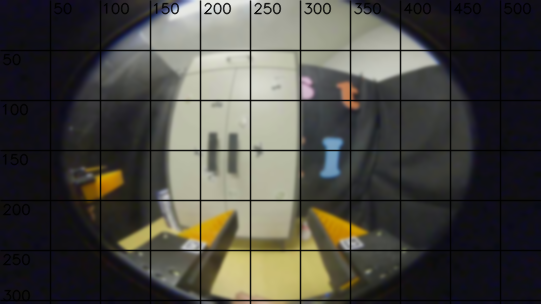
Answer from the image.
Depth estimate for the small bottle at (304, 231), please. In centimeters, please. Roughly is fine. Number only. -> 72
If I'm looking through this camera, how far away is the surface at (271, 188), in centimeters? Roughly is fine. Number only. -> 48
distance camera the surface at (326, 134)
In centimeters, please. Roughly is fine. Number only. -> 87
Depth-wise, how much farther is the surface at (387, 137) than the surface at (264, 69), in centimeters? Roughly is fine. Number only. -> 27
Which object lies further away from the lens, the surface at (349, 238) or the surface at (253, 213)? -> surface at (253, 213)
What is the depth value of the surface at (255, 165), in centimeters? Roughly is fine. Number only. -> 46
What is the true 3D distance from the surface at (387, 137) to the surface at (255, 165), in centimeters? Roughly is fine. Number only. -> 96
